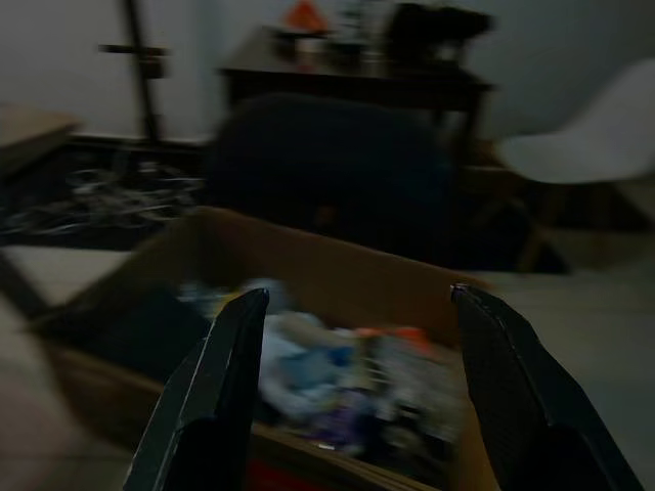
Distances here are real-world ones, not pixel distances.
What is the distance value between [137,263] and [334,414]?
0.31 meters

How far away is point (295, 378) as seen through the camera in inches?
18.89

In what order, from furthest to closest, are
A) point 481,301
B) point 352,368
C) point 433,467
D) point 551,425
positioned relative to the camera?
point 352,368, point 433,467, point 481,301, point 551,425

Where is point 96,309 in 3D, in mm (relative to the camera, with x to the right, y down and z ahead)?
(-262, 80, 474)

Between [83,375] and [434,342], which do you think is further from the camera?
[434,342]

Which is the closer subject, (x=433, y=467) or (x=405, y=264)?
(x=433, y=467)

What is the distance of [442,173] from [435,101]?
0.47m

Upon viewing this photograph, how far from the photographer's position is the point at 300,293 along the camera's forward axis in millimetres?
640

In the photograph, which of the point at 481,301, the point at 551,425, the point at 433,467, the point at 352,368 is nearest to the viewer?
the point at 551,425

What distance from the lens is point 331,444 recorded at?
41.8cm

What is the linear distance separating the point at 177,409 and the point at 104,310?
483 mm

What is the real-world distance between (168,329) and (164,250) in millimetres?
132

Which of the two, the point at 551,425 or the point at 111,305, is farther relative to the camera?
the point at 111,305

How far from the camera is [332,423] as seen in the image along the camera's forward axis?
1.436 feet

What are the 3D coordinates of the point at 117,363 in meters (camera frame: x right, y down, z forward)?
(-0.222, 0.131, 0.440)

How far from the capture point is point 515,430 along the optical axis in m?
0.07

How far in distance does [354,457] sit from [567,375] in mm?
380

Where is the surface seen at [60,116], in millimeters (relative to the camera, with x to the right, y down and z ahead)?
(-338, -156, 531)

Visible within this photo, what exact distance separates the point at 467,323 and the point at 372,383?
1.380 ft

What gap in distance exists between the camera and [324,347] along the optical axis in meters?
0.54

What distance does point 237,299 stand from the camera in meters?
0.10

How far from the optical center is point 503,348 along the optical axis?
0.08 m

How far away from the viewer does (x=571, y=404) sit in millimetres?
68
